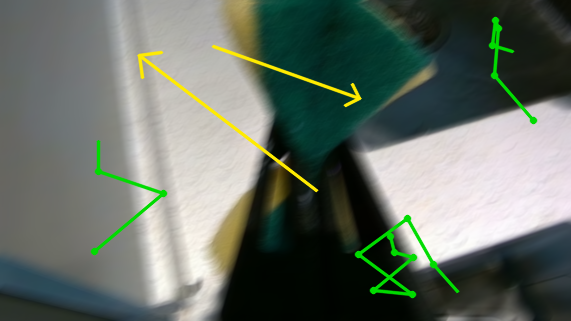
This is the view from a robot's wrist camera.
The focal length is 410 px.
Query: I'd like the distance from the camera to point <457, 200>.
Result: It's roughly 31.9 cm from the lens.
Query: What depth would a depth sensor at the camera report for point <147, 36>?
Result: 40.5 cm from the camera.
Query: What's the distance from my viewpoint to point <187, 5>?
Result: Looks like 42.7 cm.
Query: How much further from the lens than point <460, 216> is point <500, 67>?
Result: Approximately 34.2 cm.
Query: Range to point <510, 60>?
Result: Estimated at 66.1 cm.
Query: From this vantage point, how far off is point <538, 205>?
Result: Point <538, 205> sits about 31.8 cm away.
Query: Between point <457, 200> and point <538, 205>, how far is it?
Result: It comes to 6.1 cm.
